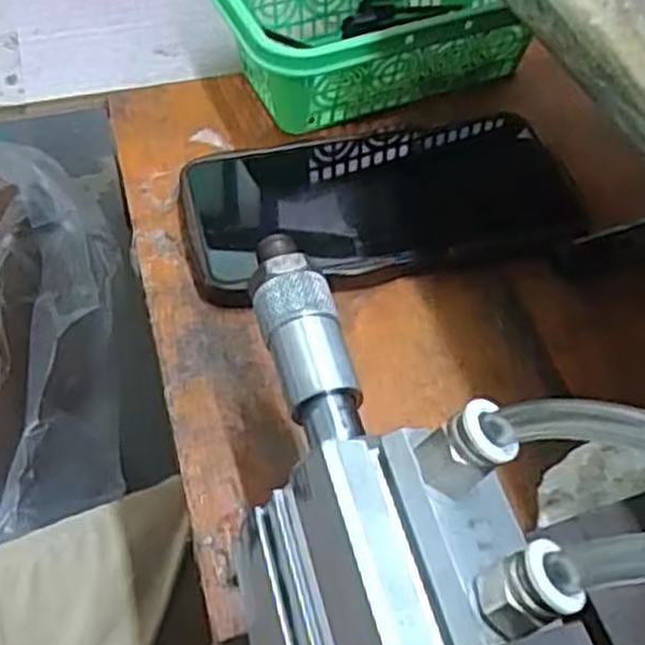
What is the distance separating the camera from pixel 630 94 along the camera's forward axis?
21.2 cm

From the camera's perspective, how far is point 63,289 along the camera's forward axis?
2.104 ft

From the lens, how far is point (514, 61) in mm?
415

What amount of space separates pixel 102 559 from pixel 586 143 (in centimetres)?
32.7

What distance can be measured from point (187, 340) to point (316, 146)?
5.01 inches

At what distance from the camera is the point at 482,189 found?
452mm

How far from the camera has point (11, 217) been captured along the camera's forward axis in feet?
2.229

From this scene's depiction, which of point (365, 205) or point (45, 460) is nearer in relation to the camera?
point (365, 205)

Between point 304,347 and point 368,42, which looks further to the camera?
point 368,42

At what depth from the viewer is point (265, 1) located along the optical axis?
0.407 m

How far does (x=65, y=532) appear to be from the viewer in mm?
450

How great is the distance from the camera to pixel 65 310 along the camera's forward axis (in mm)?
620

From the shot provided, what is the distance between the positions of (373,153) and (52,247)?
0.374 metres

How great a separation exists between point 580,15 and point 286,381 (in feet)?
0.430

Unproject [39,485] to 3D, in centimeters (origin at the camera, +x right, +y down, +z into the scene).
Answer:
(-18.5, 10.5, 52.6)

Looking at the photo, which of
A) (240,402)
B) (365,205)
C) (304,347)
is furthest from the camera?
(365,205)

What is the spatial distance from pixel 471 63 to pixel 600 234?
11.1 centimetres

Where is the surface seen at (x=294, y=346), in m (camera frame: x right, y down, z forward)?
(-0.009, 0.006, 0.237)

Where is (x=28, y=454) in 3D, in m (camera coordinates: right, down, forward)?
(-0.194, 0.086, 0.530)

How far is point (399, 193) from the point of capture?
0.439 meters

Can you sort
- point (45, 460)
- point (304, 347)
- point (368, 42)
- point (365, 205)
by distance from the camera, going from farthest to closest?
point (45, 460) > point (365, 205) > point (368, 42) > point (304, 347)

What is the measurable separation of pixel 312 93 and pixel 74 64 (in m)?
0.142
